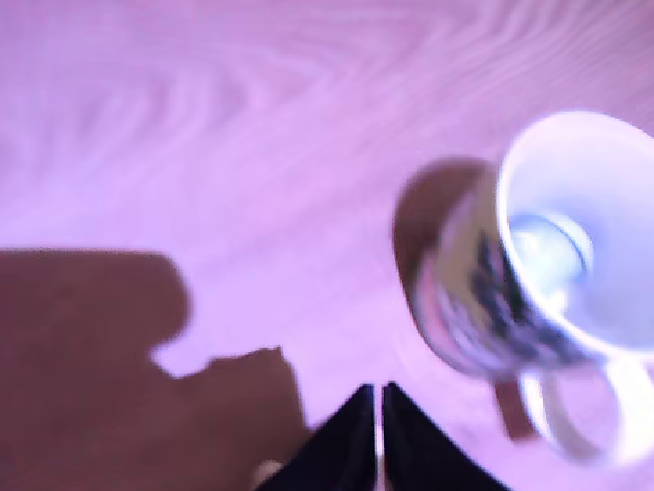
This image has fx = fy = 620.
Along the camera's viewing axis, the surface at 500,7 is 0.324m out.
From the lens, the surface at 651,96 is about 0.336m away.
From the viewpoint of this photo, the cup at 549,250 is 0.250m away.
